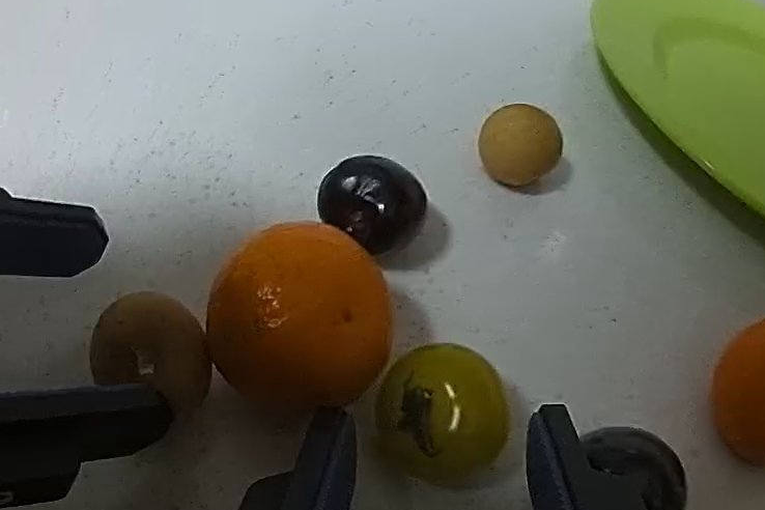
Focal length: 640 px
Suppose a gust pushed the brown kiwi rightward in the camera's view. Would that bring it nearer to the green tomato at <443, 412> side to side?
Yes.

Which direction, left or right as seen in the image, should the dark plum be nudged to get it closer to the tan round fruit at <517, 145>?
Right.

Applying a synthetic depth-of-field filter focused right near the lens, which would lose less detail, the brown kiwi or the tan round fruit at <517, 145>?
The brown kiwi.

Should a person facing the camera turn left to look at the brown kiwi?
No.

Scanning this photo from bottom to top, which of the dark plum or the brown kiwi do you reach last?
The dark plum.

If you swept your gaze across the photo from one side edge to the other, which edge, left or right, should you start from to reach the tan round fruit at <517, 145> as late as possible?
Left.

